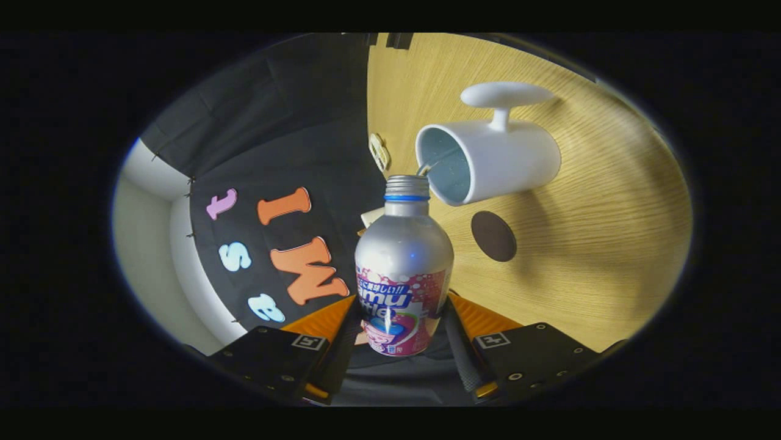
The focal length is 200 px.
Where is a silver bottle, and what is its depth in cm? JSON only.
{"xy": [405, 246], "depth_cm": 10.1}
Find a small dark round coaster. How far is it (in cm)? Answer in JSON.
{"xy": [492, 233], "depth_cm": 23.8}
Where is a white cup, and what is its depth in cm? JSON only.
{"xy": [500, 156], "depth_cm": 9.2}
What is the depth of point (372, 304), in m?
0.110
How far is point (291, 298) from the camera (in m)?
0.759
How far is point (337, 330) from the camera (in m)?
0.089
